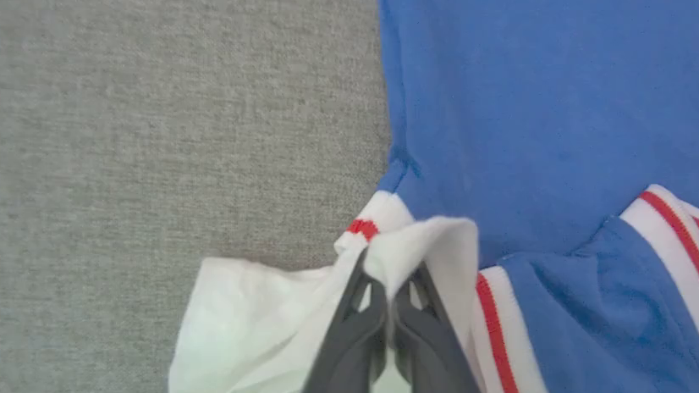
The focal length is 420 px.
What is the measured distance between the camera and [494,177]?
0.459 feet

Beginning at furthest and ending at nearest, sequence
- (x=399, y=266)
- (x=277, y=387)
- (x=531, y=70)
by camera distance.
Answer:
(x=531, y=70), (x=277, y=387), (x=399, y=266)

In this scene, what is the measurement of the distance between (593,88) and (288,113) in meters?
0.111

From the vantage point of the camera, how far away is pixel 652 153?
149 millimetres

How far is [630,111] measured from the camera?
148 millimetres

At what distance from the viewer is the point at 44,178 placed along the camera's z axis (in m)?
0.121

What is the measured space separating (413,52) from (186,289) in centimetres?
10.0

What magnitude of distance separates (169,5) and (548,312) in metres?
0.142

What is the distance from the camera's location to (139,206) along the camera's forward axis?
0.125 m

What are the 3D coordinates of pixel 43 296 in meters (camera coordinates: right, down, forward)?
(-0.083, 0.027, 0.124)

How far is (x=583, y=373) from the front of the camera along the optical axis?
119mm

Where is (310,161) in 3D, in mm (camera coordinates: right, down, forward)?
(-12, -11, 131)

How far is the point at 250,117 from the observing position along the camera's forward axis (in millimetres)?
128

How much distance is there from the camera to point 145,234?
0.412 ft

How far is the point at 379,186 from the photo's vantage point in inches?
5.02

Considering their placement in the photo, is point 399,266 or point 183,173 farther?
point 183,173

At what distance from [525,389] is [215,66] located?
0.430 ft

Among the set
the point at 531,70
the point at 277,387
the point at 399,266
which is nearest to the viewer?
the point at 399,266

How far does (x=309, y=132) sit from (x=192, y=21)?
45 millimetres

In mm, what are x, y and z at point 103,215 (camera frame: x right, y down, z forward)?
(-67, 5, 124)

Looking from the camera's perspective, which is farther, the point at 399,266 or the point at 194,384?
the point at 194,384

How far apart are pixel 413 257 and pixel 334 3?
3.46 inches
